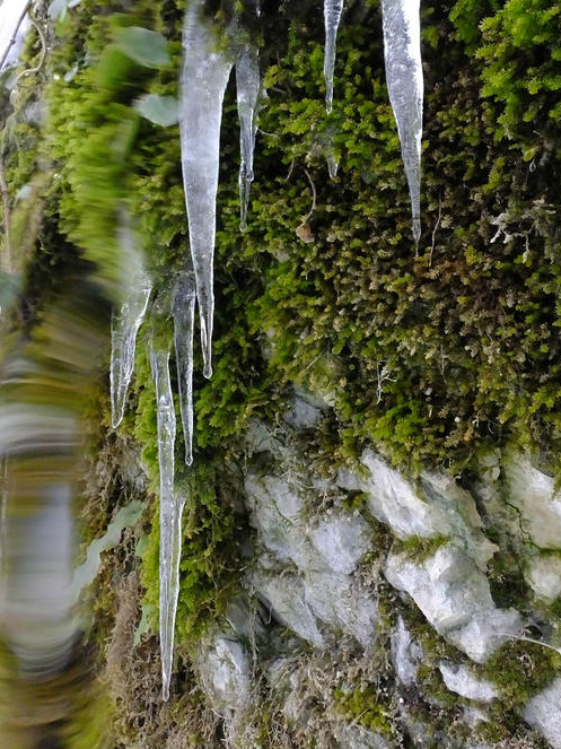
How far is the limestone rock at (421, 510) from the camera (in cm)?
47.2
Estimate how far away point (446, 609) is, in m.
0.465
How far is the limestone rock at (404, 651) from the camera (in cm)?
50.0
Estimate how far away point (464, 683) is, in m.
0.470
